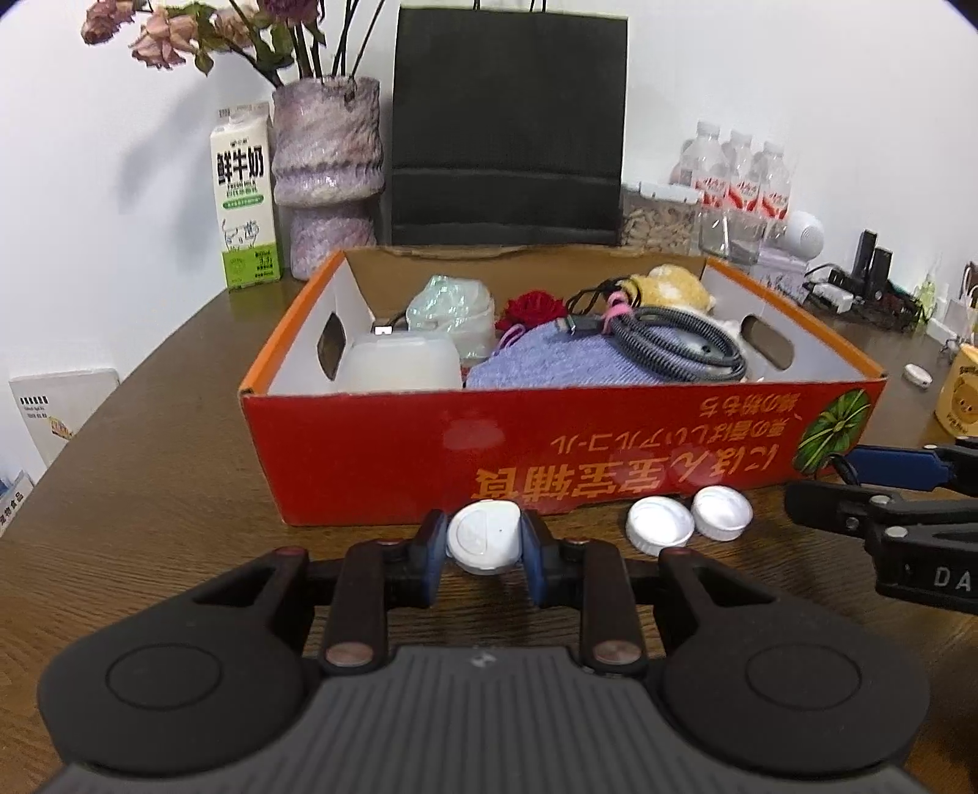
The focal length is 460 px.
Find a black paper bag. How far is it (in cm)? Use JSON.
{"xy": [507, 122], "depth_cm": 42.2}
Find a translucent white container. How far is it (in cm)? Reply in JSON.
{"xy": [400, 363], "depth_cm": 24.2}
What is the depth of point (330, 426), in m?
0.160
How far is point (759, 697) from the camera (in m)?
0.043
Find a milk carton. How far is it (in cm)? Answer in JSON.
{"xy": [245, 195], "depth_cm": 44.9}
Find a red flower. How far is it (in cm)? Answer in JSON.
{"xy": [532, 308], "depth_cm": 33.7}
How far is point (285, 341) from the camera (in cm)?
19.7
